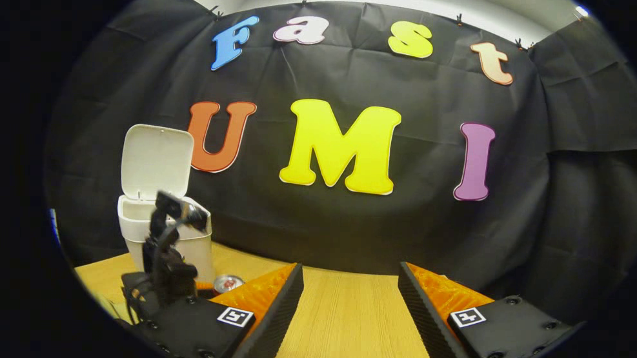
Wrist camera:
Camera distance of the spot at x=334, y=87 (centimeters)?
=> The camera is 66.9 cm from the spot at x=334, y=87.
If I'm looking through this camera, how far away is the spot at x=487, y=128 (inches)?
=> It's 21.5 in away.
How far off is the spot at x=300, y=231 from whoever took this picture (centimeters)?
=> Looks like 69.1 cm.
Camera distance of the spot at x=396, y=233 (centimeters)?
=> The spot at x=396, y=233 sits about 62.9 cm away.
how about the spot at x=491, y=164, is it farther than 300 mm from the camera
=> yes
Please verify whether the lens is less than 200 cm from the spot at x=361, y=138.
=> yes
